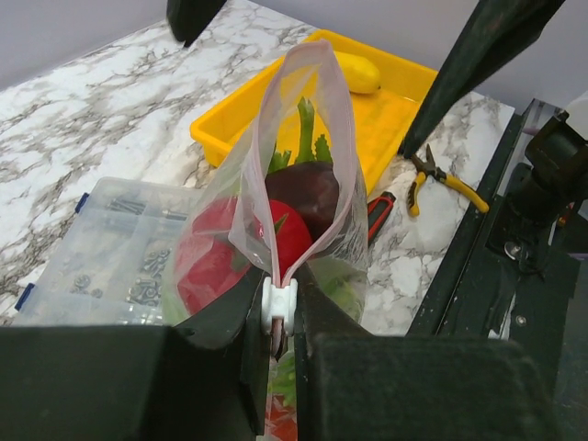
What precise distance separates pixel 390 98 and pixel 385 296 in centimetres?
39.7

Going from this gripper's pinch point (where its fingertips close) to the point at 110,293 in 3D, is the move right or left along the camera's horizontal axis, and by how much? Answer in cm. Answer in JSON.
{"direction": "left", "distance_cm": 19.3}

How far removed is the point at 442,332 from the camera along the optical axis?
39.9 centimetres

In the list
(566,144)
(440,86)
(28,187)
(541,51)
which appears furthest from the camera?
(541,51)

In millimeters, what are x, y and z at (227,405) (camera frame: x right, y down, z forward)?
(-12, 32, 64)

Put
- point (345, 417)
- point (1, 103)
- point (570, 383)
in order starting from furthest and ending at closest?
point (1, 103) > point (570, 383) > point (345, 417)

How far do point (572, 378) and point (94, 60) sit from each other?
0.85 m

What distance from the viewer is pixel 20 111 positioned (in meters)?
0.55

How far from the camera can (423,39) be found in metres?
0.72

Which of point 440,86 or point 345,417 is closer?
point 345,417

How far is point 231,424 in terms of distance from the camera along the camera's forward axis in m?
0.07

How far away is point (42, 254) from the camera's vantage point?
1.334 feet

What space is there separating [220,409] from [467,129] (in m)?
0.68

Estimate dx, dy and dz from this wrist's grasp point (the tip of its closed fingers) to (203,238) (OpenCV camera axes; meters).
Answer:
(-0.040, -0.012, 0.029)

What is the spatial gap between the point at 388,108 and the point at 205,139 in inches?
13.44

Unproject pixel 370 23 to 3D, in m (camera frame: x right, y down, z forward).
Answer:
(0.157, -0.426, 0.755)

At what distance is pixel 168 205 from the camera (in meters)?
0.44

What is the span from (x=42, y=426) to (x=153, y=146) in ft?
1.81

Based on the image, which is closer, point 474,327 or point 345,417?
point 345,417

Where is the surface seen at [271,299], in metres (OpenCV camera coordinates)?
(-0.007, 0.022, 0.106)

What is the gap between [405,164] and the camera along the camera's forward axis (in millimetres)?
554

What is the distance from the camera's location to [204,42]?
2.353 ft

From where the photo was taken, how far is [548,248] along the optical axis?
474 mm

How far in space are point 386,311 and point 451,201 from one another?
8.31 inches

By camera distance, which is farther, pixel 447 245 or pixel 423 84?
pixel 423 84

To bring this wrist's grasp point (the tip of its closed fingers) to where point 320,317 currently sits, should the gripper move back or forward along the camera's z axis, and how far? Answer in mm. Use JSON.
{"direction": "back", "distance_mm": 63}

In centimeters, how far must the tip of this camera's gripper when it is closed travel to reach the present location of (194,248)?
5.4
